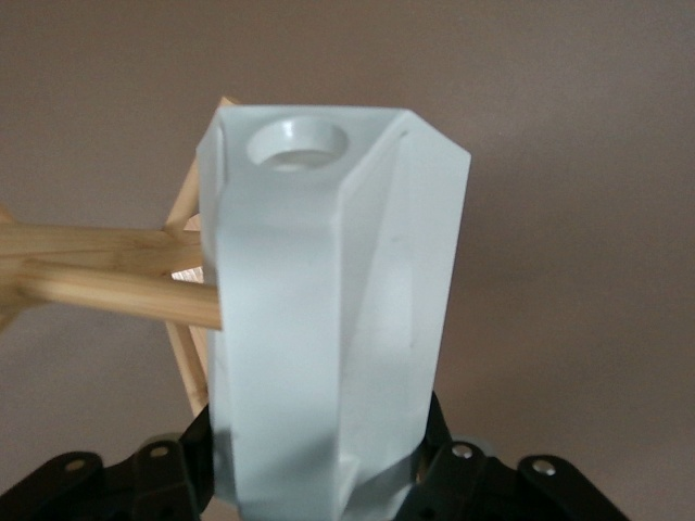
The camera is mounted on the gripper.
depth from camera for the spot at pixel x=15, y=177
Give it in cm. 34.6
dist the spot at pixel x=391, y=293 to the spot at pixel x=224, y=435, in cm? 6.3
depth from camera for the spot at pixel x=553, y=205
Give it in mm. 378
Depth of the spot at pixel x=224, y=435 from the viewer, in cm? 12.0
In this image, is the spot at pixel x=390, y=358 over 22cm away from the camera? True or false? False
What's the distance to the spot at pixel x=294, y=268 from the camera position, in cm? 8.6
